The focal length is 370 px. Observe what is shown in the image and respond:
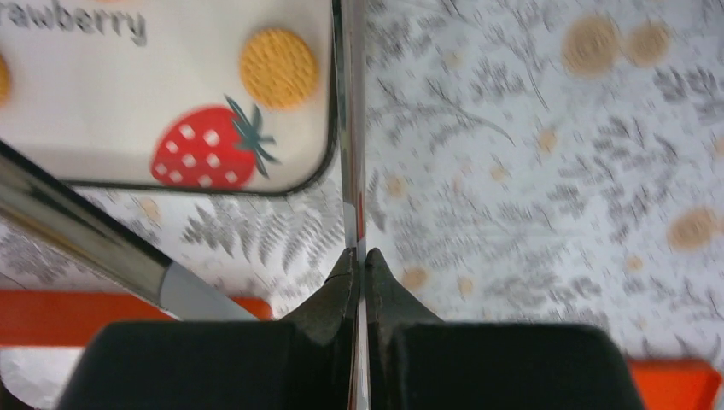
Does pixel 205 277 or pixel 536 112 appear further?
pixel 205 277

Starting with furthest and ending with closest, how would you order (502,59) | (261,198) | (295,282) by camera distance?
(295,282), (261,198), (502,59)

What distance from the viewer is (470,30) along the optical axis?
0.242m

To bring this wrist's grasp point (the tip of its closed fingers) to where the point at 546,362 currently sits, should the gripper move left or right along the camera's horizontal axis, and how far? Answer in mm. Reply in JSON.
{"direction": "right", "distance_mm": 16}

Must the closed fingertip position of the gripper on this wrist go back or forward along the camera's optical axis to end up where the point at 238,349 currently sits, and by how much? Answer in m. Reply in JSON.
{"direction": "back", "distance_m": 0.117}

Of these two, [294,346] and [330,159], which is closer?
[294,346]

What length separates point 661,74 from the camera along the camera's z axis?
0.258 meters

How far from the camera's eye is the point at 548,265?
0.308 metres

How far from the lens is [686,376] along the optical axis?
35.5 centimetres

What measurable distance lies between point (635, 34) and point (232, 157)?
0.948 ft

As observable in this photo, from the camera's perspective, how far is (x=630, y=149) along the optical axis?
27.6 centimetres

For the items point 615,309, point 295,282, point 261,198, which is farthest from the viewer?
point 615,309

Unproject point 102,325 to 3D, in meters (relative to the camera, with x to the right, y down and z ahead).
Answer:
(-0.189, 0.083, 0.262)

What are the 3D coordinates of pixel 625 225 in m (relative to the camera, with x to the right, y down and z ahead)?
(0.212, 0.014, 0.299)

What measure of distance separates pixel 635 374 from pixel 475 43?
33.6 cm

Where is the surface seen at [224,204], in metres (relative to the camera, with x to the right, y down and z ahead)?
(-0.105, -0.003, 0.275)

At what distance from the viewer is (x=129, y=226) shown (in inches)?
10.90

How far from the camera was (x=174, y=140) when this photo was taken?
0.829ft

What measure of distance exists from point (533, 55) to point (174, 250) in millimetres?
298

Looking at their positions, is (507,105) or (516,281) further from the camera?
(516,281)

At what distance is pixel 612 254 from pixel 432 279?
0.154m

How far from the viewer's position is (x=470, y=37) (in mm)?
243

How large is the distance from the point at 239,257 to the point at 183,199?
60 millimetres

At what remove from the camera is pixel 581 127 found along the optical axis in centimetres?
26.9

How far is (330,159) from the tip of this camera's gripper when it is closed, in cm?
12.6

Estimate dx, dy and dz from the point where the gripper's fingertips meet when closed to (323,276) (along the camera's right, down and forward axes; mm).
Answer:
(-34, 36, 151)

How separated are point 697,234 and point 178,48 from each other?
42.2cm
